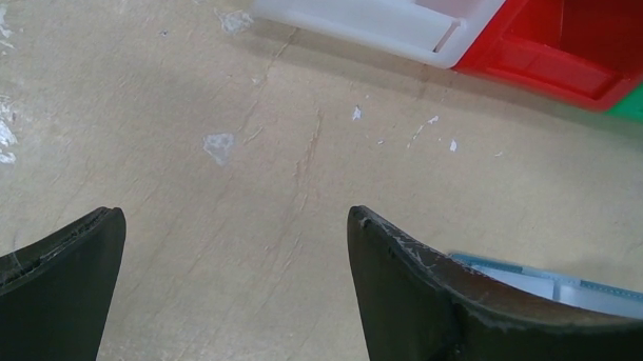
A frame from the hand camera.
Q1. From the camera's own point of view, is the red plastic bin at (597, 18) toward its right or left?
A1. right

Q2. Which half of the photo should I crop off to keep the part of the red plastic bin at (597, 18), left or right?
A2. left

